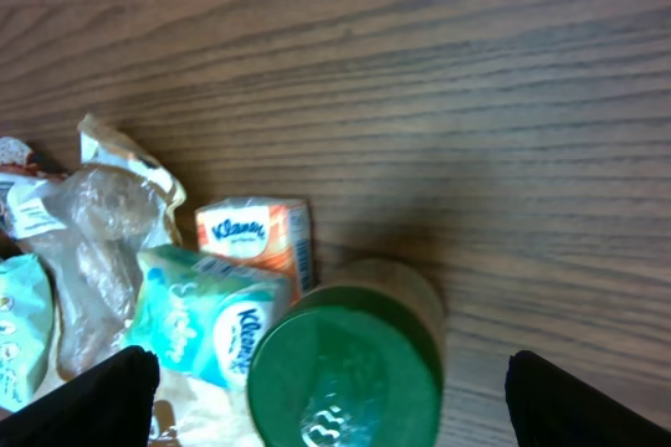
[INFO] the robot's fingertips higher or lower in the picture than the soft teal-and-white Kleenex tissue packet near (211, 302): Lower.
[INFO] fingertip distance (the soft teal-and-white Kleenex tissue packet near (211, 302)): 0.091 metres.
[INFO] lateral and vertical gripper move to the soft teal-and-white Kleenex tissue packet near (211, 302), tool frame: Left 0.054 metres; down 0.030 metres.
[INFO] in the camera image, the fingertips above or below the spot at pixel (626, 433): Above.
